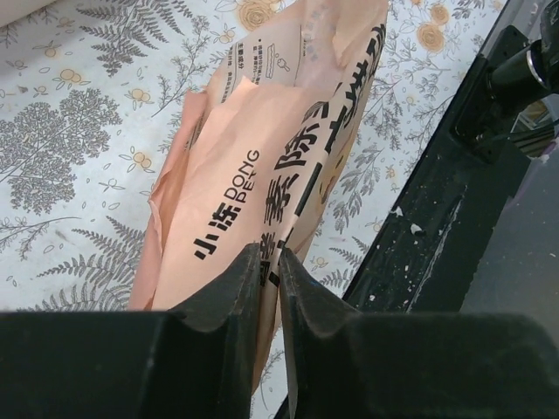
In camera coordinates, the point at (37, 133) has a depth of 0.286 m.
From the look of it, the point at (313, 15) is 0.201 m from the camera.
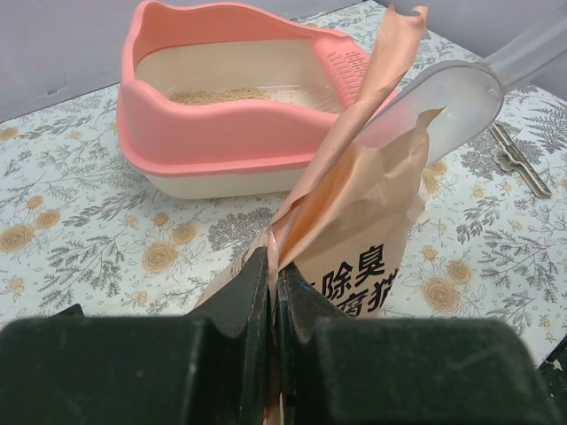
In camera coordinates, the point at (322, 132) has a depth of 0.383 m.
From the look of it, the point at (446, 281) is 0.400 m from the camera.
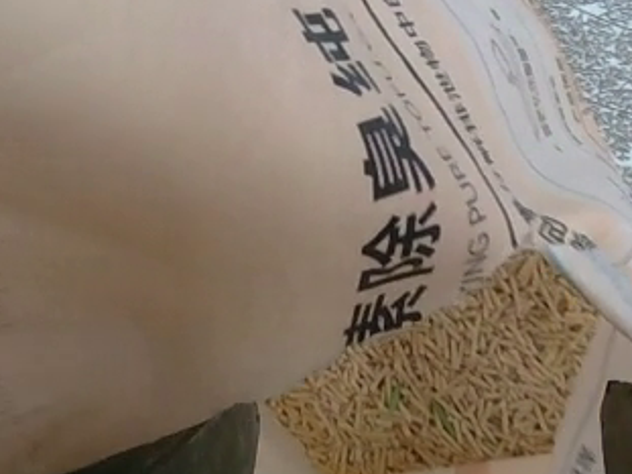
In camera coordinates, the point at (527, 289) has a depth of 0.277 m.
From the look of it, the point at (490, 359) is 0.280 m from the camera.
